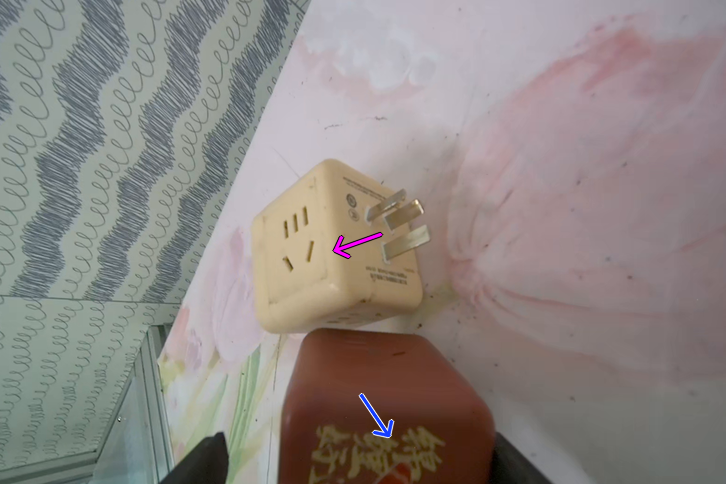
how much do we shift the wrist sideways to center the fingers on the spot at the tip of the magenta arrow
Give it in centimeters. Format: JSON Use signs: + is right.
{"right_cm": -0.5}
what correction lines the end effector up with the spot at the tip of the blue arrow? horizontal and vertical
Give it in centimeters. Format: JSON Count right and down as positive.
{"right_cm": 0.9, "down_cm": -2.3}
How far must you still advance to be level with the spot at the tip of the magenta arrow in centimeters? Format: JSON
{"estimate_cm": 4.1}
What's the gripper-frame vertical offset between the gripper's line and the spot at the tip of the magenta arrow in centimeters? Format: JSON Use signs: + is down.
{"down_cm": -4.5}
